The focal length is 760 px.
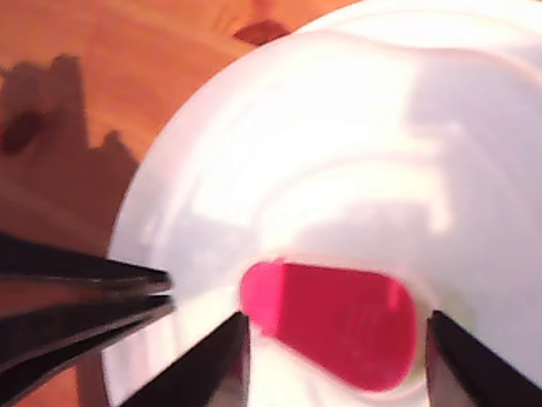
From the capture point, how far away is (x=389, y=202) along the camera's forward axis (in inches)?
9.59

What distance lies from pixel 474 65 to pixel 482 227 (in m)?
0.050

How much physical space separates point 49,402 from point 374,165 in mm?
182

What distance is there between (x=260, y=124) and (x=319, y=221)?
39mm

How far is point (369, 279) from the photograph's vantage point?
0.621 ft

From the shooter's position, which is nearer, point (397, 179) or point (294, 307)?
point (294, 307)

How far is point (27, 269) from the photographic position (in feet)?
0.657

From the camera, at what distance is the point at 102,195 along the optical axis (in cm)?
32.5

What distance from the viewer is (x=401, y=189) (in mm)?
242

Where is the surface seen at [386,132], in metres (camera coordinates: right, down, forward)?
(0.037, -0.023, 0.242)

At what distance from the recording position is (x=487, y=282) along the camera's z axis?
0.227 metres

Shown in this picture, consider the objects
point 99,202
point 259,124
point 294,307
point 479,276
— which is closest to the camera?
point 294,307

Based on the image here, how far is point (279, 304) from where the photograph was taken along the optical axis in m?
0.203

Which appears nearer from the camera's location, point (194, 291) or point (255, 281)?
point (255, 281)

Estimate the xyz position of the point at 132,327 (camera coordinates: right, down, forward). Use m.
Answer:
(-0.037, 0.033, 0.210)

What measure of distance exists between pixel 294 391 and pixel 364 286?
0.087 metres

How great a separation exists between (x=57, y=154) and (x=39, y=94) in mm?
30

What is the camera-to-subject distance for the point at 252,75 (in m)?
0.261

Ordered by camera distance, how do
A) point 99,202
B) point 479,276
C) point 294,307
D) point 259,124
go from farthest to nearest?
1. point 99,202
2. point 259,124
3. point 479,276
4. point 294,307

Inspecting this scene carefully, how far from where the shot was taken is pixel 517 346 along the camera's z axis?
0.729 feet

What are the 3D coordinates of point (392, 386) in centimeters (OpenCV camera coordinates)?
(2.9, 4.4, 18.3)

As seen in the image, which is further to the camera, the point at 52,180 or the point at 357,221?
the point at 52,180

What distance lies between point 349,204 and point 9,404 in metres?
0.117
